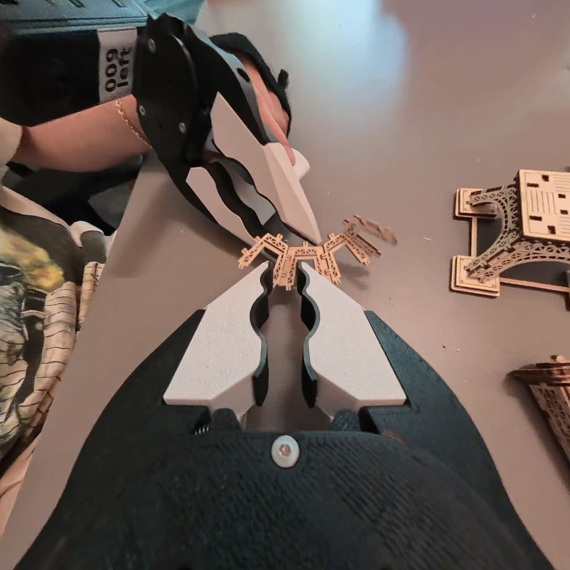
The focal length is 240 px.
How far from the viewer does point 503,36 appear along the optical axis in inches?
9.72

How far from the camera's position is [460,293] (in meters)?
0.151

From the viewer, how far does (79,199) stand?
1.238ft

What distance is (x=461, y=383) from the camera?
13.1 cm

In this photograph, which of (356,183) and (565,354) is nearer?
(565,354)

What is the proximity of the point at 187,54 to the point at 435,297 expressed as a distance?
203 millimetres

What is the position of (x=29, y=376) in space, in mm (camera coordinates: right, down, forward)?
(-218, 78, 203)

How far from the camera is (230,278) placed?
191 mm

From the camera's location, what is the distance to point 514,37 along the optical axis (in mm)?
243

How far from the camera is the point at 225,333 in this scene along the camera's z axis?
0.273ft

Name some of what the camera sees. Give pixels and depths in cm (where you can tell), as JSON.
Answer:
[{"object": "lattice strip", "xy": [304, 257]}, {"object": "grey table", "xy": [432, 92], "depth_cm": 23.4}]

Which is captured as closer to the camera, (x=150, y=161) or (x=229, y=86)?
(x=229, y=86)

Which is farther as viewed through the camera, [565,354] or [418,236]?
[418,236]

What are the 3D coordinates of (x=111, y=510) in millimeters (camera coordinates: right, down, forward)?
(-30, 39, 42)

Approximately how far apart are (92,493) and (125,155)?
35.0 cm

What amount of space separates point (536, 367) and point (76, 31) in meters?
0.279

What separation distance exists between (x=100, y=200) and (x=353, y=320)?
156.9 centimetres

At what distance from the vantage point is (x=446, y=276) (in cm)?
15.7
